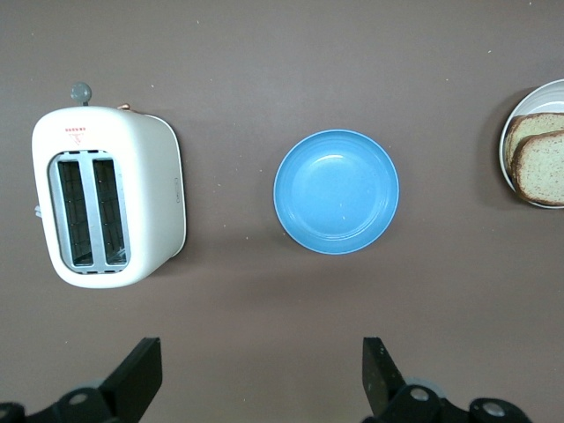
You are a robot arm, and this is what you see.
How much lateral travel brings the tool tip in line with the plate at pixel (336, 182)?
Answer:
Roughly 9.2 centimeters to the right for the plate at pixel (336, 182).
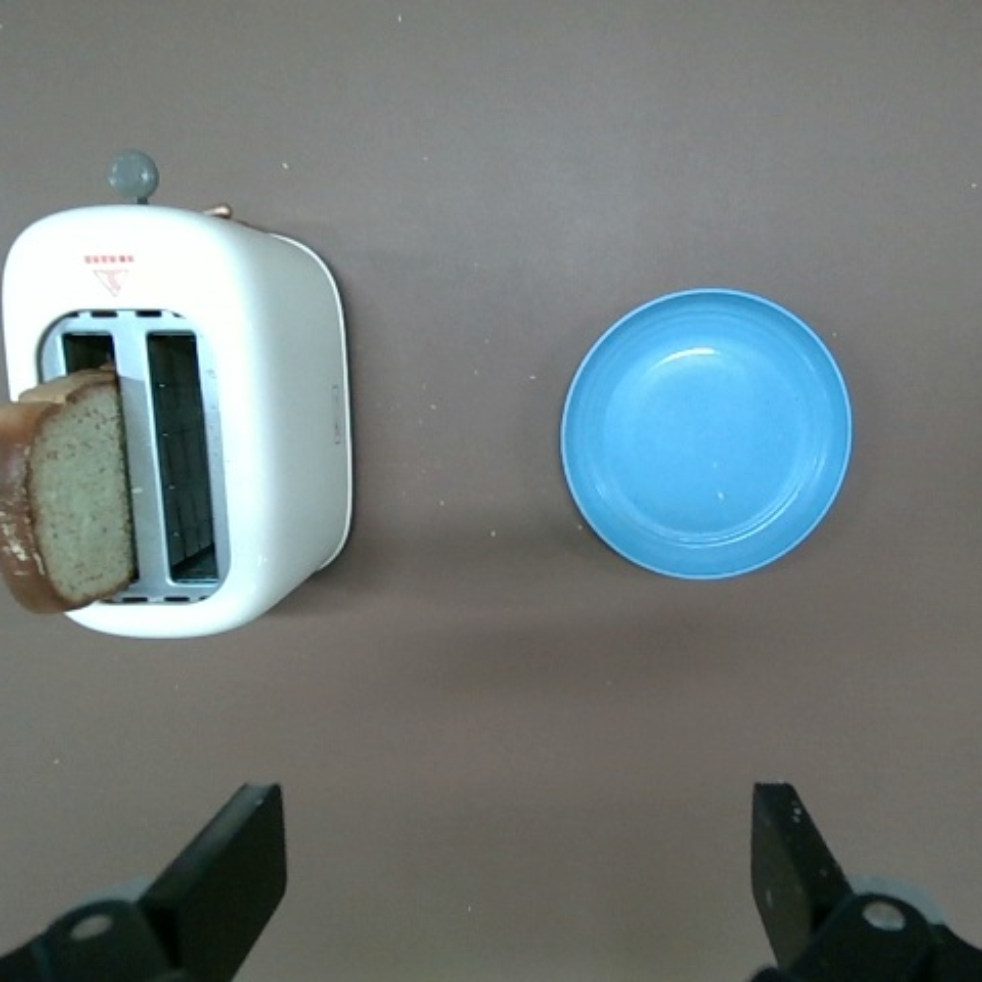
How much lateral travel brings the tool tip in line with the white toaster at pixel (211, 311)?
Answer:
Roughly 16.6 centimeters to the left for the white toaster at pixel (211, 311).
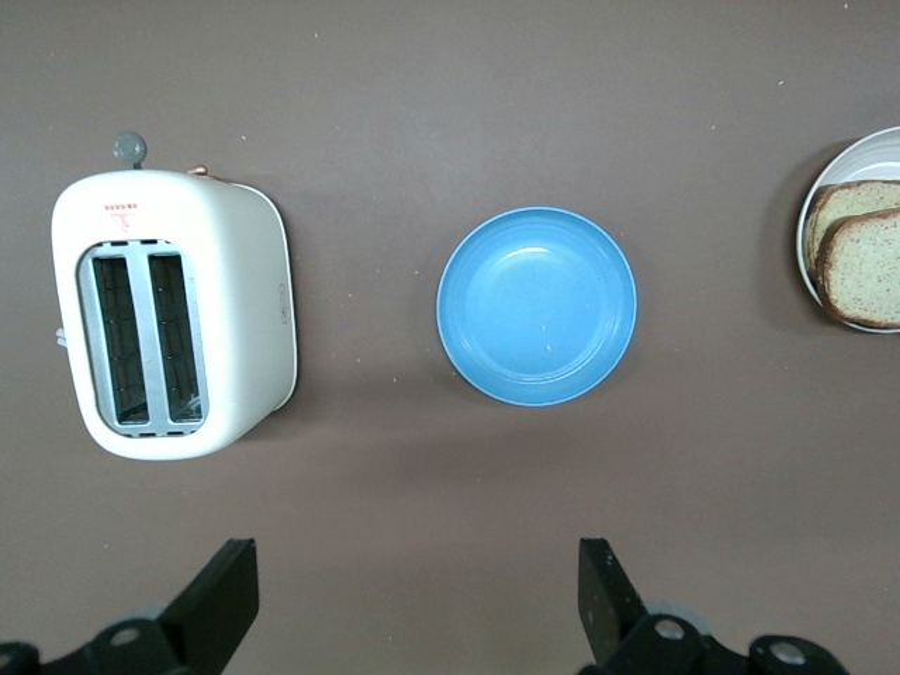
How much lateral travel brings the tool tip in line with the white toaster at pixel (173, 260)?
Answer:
Roughly 20.7 centimeters to the left for the white toaster at pixel (173, 260).
